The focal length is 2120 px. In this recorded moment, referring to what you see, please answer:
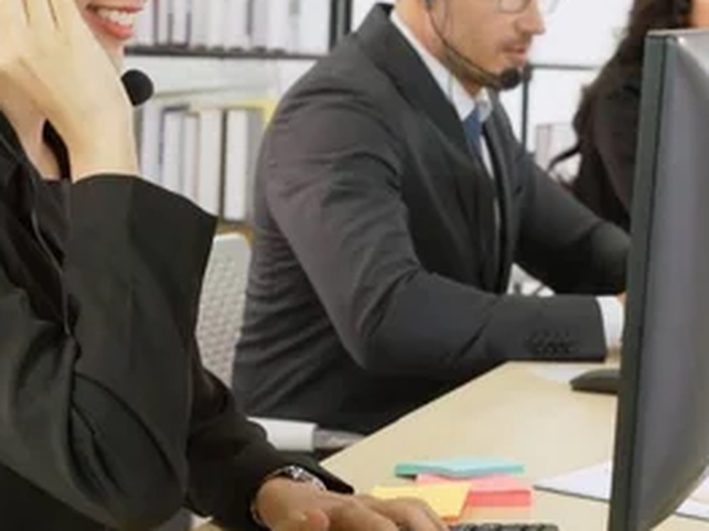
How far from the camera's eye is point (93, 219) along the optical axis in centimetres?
153

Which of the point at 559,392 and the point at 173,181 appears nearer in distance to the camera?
the point at 559,392

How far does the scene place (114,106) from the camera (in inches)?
62.2

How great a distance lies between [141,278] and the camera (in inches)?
59.6

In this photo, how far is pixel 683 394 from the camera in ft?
4.23

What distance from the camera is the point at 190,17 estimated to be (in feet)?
16.3

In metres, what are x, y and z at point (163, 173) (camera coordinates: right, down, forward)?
(-0.44, -0.21, 4.91)

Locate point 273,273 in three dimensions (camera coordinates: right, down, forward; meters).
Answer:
(-0.11, 0.01, 2.89)

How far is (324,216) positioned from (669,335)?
4.90 feet

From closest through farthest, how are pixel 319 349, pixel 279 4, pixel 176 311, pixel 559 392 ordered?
pixel 176 311 → pixel 559 392 → pixel 319 349 → pixel 279 4

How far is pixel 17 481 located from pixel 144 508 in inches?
5.2

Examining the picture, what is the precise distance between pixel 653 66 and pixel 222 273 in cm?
192

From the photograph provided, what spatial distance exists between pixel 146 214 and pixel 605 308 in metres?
1.16

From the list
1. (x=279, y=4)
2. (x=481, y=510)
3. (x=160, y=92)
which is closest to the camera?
(x=481, y=510)

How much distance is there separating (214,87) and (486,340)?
487cm

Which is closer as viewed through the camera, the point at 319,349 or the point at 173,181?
the point at 319,349

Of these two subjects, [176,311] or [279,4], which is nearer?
[176,311]

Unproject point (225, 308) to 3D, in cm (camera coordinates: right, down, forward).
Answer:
(-19, 6, 311)

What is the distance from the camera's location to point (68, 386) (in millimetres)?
1481

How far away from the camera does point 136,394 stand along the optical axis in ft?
4.89

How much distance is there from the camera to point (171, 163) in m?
4.91

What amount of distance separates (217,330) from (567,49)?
4.27 metres

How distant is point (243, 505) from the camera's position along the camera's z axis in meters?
1.73
